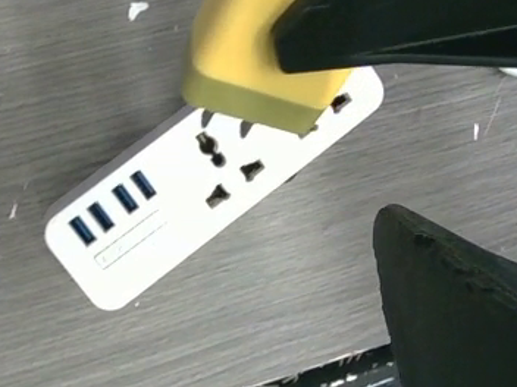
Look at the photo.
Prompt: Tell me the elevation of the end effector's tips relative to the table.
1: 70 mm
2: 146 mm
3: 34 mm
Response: 2

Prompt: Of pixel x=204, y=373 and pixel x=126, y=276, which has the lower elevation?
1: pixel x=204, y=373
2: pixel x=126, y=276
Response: 1

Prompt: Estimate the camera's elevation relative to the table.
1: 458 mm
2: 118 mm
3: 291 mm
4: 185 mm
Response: 3

